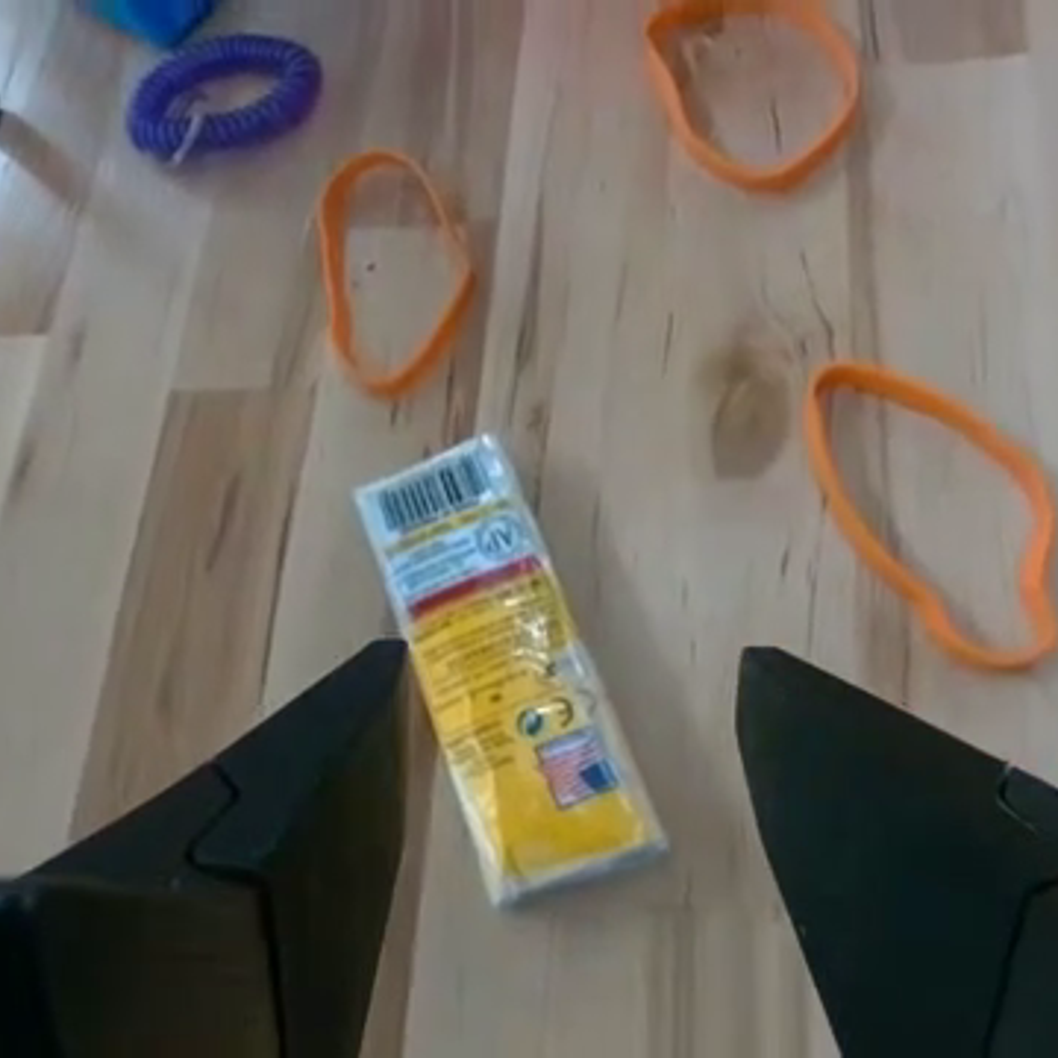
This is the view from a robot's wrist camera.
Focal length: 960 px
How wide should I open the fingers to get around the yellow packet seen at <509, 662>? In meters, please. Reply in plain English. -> In reality, the yellow packet seen at <509, 662> is 0.034 m wide.
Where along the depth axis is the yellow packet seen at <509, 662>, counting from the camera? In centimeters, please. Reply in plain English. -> The yellow packet seen at <509, 662> sits 19.9 cm from the camera.
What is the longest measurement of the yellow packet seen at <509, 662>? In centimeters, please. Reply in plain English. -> The maximum extent of the yellow packet seen at <509, 662> is roughly 9.5 cm.
